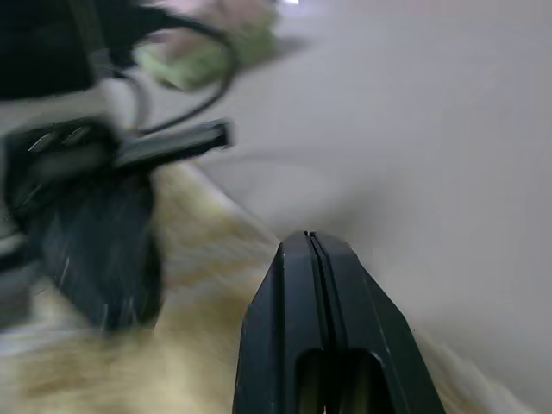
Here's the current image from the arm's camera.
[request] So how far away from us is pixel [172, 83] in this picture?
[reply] Depth: 41.6 cm.
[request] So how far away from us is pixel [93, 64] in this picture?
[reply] Depth: 11.1 cm.
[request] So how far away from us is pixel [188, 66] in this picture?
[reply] Depth: 39.8 cm.
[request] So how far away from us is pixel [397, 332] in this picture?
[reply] Depth: 6.3 cm.
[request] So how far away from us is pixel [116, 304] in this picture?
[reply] Depth: 10.0 cm.
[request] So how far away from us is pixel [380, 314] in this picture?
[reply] Depth: 6.5 cm.
